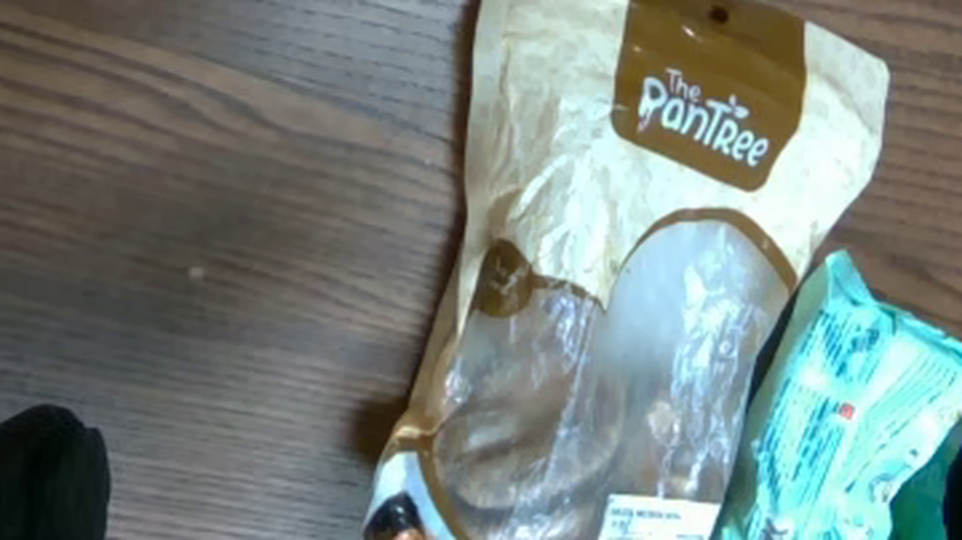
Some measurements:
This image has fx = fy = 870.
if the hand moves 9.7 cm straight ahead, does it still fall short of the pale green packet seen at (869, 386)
yes
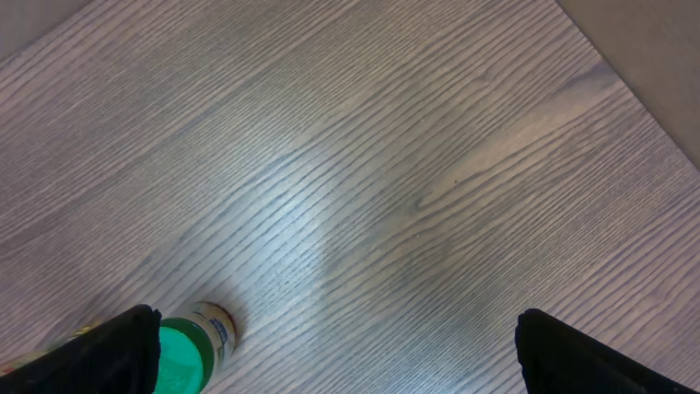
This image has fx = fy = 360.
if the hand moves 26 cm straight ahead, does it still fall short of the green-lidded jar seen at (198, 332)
no
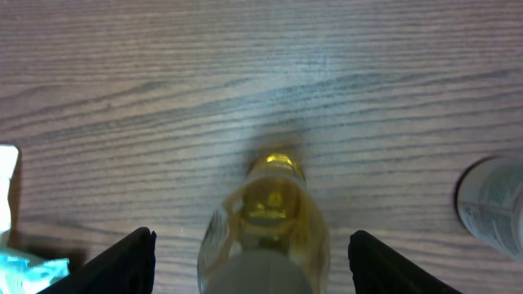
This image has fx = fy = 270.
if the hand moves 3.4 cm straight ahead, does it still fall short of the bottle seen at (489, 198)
yes
